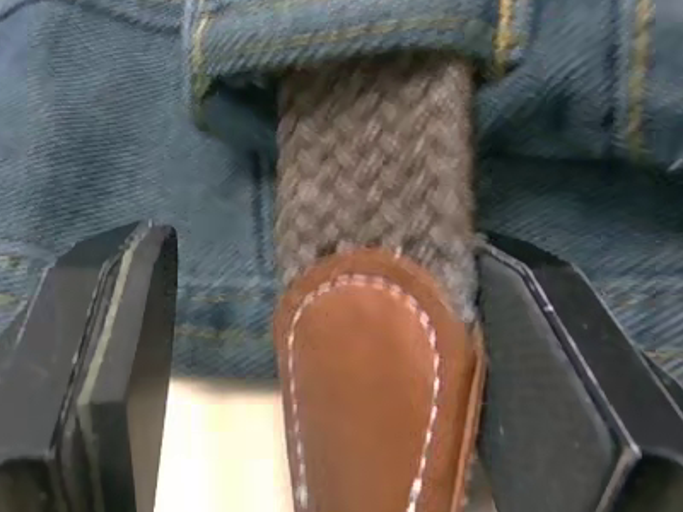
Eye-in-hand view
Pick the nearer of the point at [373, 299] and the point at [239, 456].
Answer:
The point at [373, 299]
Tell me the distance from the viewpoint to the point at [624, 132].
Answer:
86 mm
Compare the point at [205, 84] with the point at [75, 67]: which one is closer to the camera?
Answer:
The point at [205, 84]
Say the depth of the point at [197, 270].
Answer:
114 mm
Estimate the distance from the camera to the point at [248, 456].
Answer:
111 mm
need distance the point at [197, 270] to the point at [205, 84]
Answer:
34 mm
